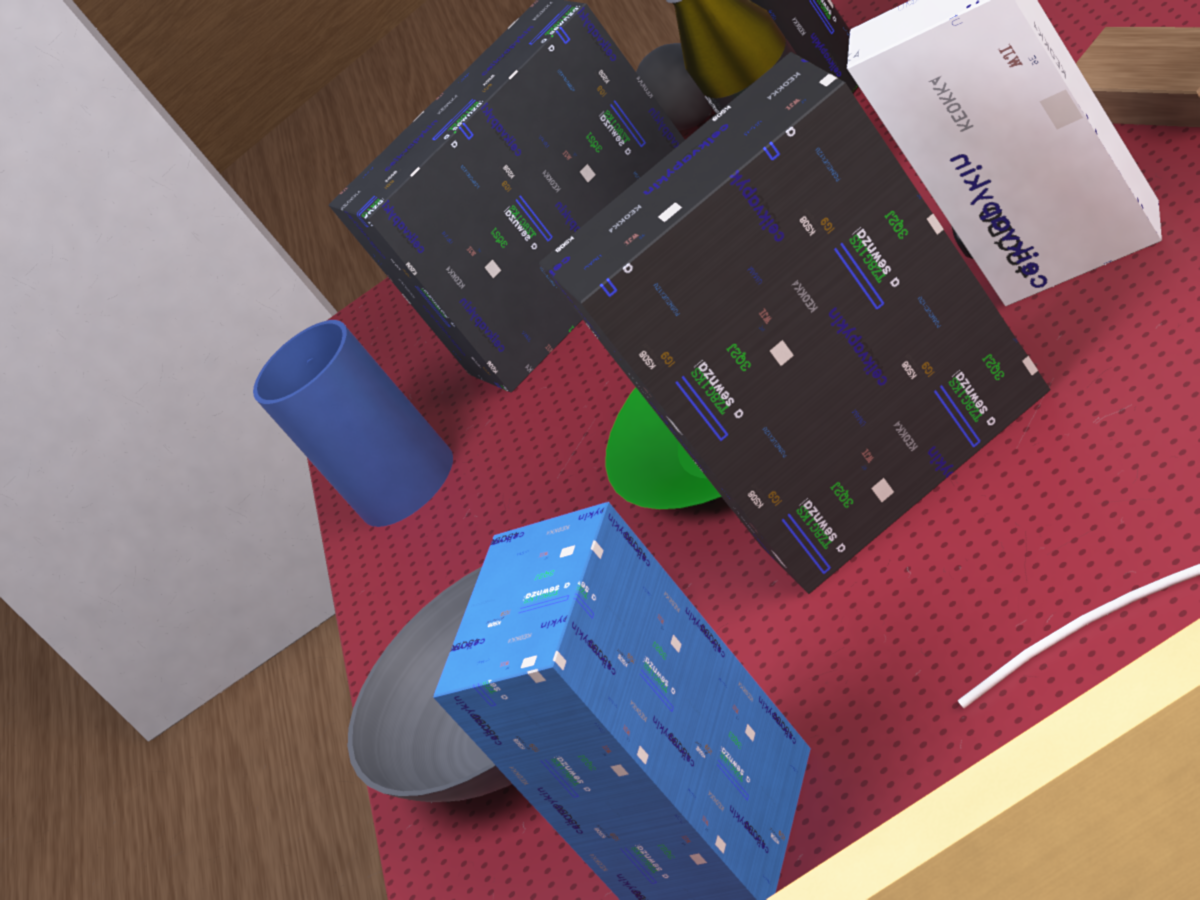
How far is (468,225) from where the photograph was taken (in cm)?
155.1

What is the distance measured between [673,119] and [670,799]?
694mm

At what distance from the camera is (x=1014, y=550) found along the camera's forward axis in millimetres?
1210

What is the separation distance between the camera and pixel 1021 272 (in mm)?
1338

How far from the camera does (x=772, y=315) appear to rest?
3.970ft

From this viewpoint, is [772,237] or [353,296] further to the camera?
[353,296]

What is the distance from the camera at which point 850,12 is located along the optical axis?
5.556 ft

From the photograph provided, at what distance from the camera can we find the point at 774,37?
4.777 feet

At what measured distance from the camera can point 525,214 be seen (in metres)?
1.569

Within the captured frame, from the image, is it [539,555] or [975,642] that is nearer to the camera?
[539,555]

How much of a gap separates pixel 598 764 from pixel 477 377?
0.579 metres

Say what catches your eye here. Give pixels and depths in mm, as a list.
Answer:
- mug (353,423): 1521 mm

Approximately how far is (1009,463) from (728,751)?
0.227 meters

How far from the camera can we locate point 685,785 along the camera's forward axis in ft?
3.609

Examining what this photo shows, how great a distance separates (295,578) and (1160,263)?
2057 millimetres

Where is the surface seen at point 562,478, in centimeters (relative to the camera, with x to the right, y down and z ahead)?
(-2.2, 1.6, 148.7)

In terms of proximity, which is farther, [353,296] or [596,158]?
[353,296]

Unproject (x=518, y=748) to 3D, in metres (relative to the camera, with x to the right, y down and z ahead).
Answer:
(-0.034, 0.126, 1.088)
